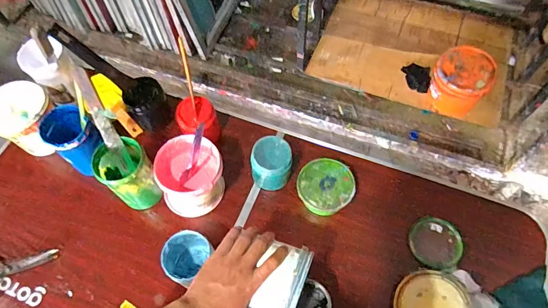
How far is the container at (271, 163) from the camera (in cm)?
81.3
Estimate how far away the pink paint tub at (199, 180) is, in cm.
78.7
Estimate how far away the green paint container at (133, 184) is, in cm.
79.3
